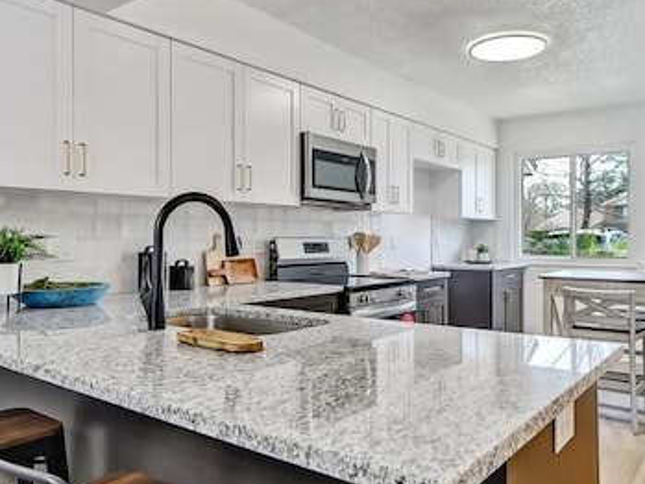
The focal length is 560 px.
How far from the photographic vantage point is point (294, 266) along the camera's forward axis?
3.62 meters

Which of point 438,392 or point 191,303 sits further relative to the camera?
point 191,303

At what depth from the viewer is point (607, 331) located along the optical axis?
348 cm

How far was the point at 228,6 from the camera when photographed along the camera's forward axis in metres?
2.93

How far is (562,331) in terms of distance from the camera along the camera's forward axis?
145 inches

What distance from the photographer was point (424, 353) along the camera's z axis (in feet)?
4.04

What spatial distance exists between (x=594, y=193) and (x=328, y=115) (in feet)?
10.0

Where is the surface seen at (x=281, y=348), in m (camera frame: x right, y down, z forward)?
(-0.09, 0.25, 1.32)

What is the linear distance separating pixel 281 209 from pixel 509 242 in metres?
3.00

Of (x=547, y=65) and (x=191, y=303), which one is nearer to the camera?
(x=191, y=303)

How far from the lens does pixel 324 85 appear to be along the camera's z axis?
11.6ft

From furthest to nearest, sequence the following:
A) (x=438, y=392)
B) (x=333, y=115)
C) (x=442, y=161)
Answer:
(x=442, y=161)
(x=333, y=115)
(x=438, y=392)

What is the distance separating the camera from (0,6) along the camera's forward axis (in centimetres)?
214

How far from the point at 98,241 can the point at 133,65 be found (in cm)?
82

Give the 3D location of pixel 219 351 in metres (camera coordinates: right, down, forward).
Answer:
(-0.23, 0.25, 1.31)

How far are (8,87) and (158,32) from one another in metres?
0.72

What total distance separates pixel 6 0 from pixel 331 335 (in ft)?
5.75

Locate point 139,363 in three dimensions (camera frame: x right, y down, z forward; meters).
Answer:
(-0.37, 0.25, 1.19)

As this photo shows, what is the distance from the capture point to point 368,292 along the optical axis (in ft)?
10.8

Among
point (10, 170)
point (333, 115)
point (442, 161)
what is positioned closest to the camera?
point (10, 170)

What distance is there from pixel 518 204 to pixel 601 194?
82 centimetres

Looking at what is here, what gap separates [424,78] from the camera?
423 centimetres
